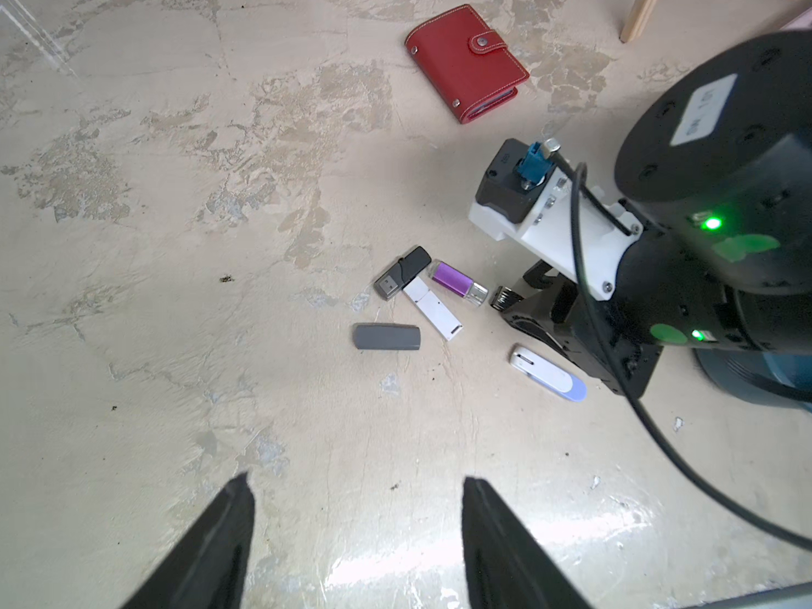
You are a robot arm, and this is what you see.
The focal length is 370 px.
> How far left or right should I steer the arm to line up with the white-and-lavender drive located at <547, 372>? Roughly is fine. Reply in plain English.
Should be 147 millimeters to the right.
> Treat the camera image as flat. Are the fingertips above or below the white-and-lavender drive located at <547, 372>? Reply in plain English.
In the camera image, the fingertips are below the white-and-lavender drive located at <547, 372>.
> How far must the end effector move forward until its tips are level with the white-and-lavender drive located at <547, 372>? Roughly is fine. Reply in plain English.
Around 173 millimeters forward.
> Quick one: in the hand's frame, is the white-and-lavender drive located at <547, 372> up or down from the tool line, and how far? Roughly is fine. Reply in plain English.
It's 100 millimeters down in the gripper's frame.
